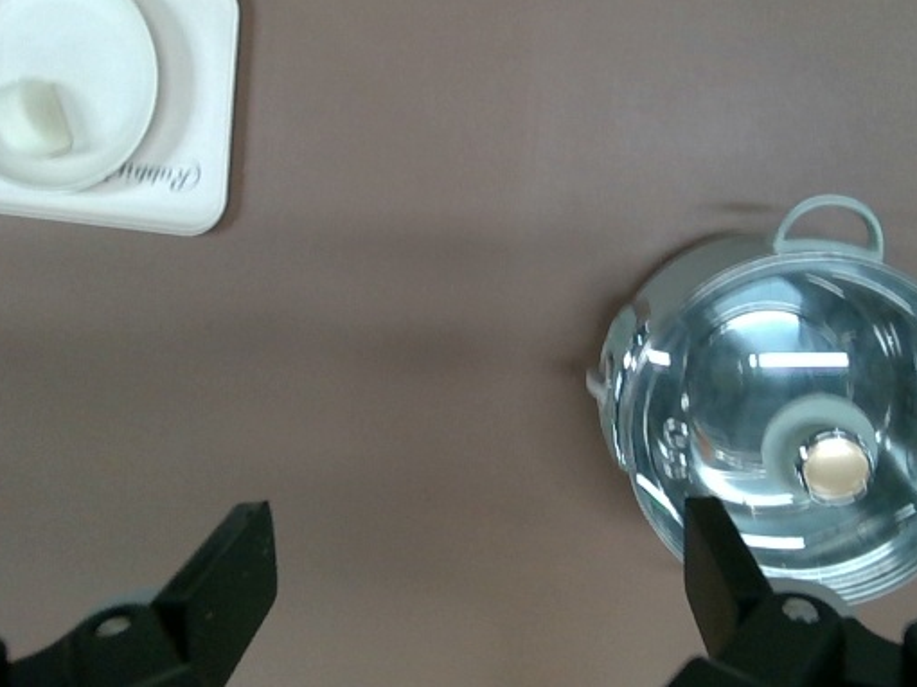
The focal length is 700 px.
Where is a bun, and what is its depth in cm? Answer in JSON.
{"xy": [35, 117], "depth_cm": 59.6}
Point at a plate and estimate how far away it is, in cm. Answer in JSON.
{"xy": [76, 18], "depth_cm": 58.9}
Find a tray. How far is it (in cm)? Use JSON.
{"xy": [193, 169], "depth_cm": 59.6}
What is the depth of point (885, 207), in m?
0.565
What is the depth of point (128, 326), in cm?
61.7
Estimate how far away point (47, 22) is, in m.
0.591
